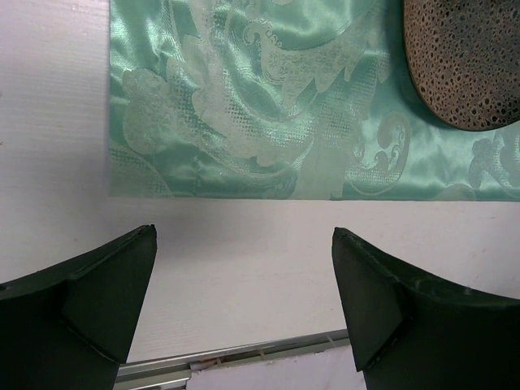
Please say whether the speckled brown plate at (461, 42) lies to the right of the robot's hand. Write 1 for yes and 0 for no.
1
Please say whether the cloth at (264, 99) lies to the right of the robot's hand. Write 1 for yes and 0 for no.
1
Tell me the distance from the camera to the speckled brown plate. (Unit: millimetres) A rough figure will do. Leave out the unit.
255
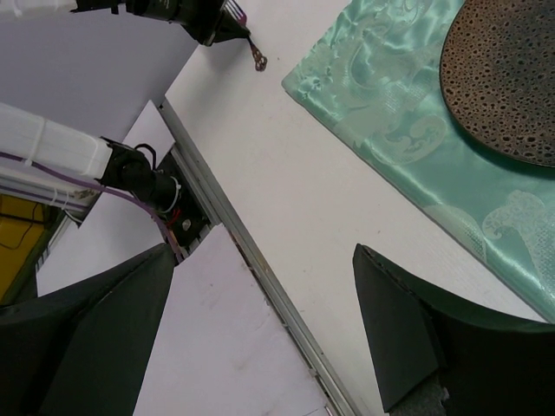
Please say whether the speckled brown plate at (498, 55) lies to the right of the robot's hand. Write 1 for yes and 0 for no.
1
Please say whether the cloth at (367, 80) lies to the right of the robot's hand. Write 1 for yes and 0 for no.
1
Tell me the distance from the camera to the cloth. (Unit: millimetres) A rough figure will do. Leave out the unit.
419
